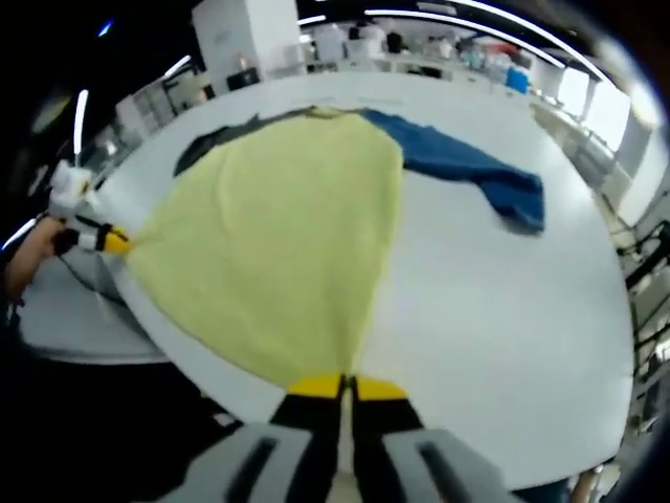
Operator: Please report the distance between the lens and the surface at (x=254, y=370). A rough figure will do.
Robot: 0.13 metres
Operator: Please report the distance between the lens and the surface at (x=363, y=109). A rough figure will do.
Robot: 0.33 metres
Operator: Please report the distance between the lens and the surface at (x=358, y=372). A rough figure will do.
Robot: 0.12 metres
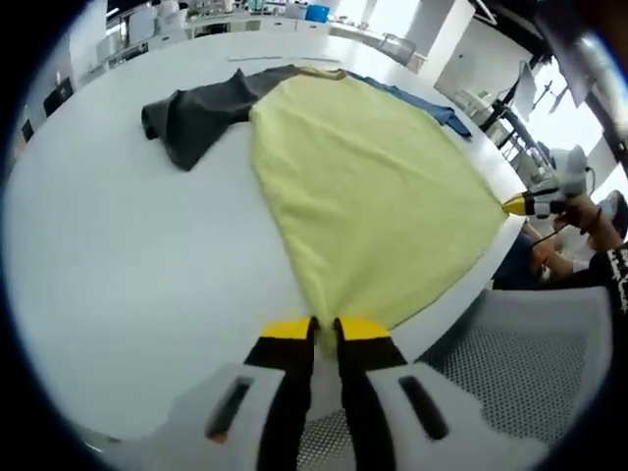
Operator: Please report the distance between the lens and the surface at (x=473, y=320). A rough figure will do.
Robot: 0.15 metres
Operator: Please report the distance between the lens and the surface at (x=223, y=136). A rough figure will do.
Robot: 0.19 metres
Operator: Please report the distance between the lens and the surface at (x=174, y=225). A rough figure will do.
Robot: 0.13 metres
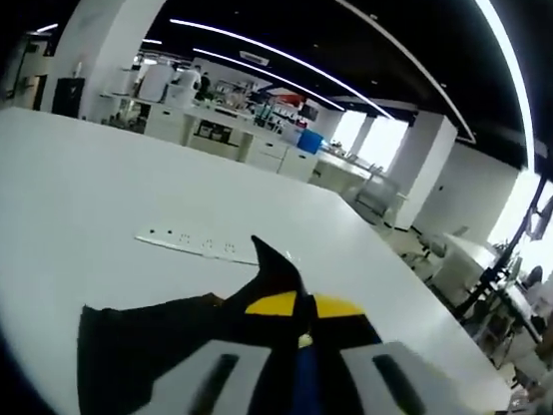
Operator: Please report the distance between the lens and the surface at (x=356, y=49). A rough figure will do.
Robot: 2.82 metres
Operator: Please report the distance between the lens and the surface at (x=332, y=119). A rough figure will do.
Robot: 5.42 metres
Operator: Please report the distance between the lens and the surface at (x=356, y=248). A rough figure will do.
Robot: 0.56 metres
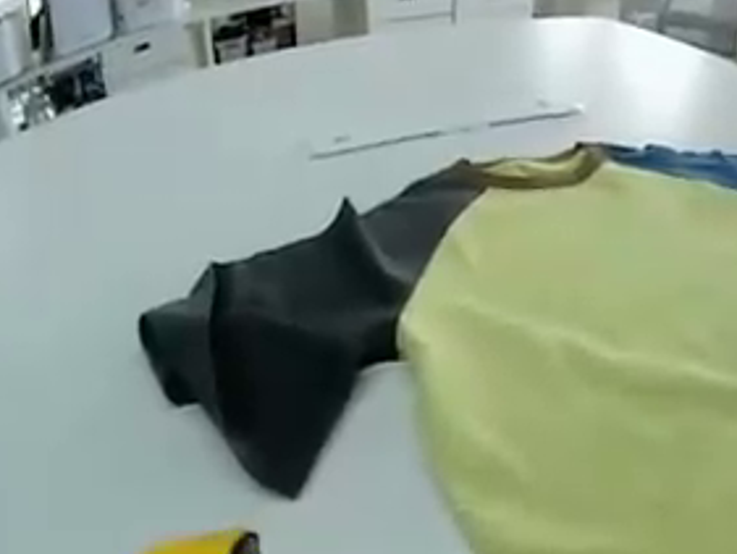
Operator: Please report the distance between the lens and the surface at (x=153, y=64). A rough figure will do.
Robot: 2.12 metres
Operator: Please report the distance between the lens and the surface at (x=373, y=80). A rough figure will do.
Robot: 0.75 metres
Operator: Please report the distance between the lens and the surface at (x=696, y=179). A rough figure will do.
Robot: 0.40 metres
